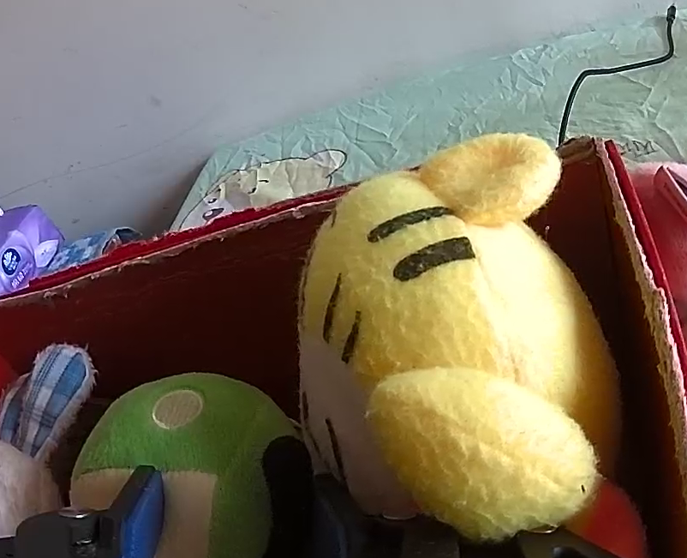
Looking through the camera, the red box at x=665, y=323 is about 0.113 m away.
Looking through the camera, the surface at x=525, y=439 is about 0.085 m away.
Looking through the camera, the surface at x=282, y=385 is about 0.248 m away.
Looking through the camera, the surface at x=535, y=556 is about 0.076 m away.
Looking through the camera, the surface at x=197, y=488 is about 0.128 m away.
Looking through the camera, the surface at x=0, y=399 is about 0.275 m away.
